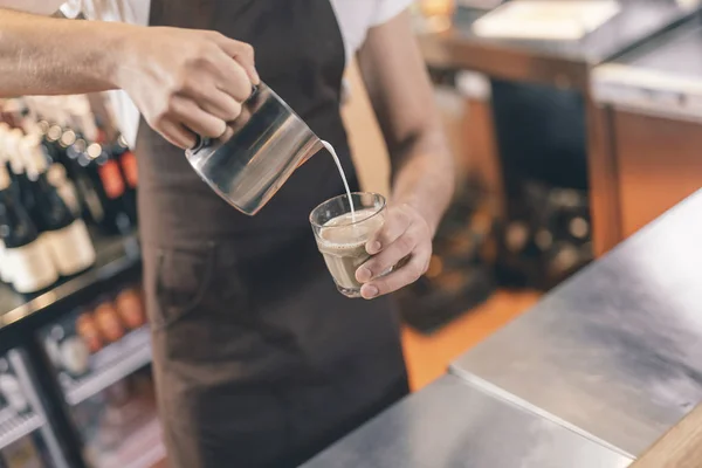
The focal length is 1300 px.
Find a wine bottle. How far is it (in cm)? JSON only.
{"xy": [56, 215], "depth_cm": 235.2}
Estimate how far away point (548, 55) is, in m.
2.740
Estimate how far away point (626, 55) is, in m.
2.693
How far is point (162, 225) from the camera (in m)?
1.719
